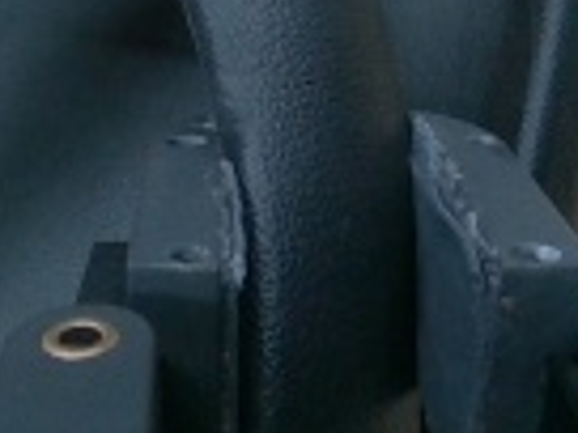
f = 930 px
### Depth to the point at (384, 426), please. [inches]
Approx. 3.5 inches

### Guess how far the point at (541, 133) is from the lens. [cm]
Approx. 12.4 centimeters

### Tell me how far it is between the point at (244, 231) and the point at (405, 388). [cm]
Approx. 2.2 centimeters

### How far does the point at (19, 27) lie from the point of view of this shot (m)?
Approx. 0.169 meters

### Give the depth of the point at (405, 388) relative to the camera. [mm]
Approx. 90 millimeters

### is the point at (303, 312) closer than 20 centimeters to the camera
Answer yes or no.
Yes

